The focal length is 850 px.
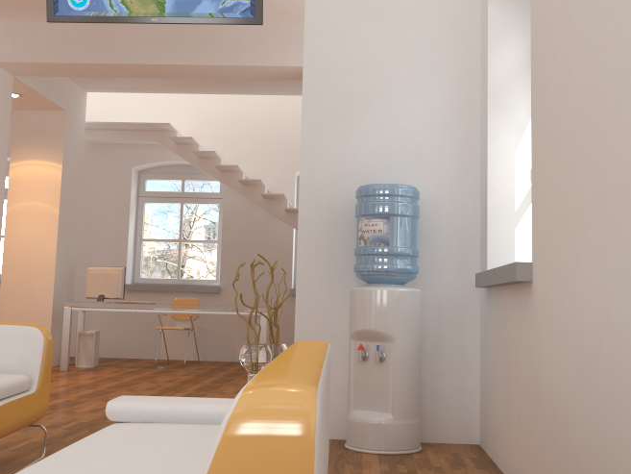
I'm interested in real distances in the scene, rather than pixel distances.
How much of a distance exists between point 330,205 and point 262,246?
6.51 metres

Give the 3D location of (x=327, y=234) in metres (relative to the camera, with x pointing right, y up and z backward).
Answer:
(0.07, 0.02, -5.27)

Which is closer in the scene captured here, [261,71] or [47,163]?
[261,71]

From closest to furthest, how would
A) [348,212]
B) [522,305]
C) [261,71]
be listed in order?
1. [522,305]
2. [348,212]
3. [261,71]

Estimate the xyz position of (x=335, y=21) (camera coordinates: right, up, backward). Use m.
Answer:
(0.13, 1.37, -5.37)

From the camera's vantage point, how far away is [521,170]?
16.2 feet

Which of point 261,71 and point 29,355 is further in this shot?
point 261,71

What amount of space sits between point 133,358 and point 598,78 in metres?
9.95

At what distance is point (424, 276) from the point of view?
205 inches

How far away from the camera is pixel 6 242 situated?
996cm

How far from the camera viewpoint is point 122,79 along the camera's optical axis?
33.1 ft

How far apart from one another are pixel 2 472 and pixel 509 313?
2465 millimetres

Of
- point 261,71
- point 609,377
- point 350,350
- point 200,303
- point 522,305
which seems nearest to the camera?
point 609,377

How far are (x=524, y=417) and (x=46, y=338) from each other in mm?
2309

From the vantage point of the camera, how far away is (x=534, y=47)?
3588mm

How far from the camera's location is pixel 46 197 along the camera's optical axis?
9983mm

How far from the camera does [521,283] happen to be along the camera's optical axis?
12.5 feet

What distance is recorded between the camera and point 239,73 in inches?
322

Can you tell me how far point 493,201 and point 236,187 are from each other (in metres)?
6.56

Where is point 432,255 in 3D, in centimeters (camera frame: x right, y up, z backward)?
(72, -11, -522)

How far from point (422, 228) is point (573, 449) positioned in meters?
2.51

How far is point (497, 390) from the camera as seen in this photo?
448 cm

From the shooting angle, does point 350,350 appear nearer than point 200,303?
Yes
